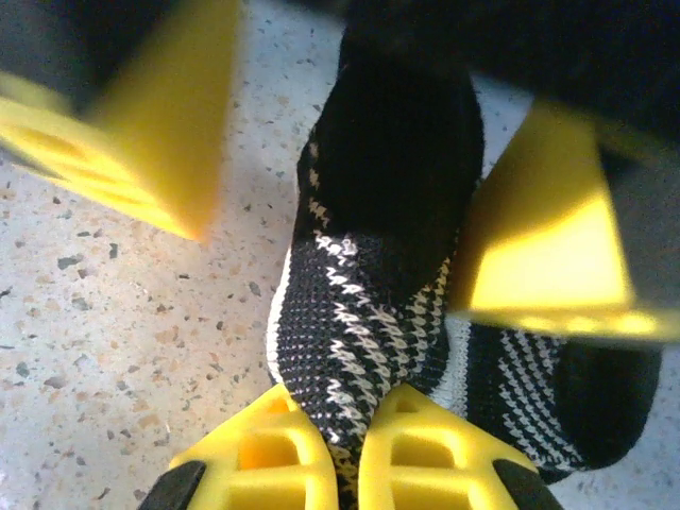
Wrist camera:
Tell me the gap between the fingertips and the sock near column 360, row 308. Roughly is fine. 1 inch
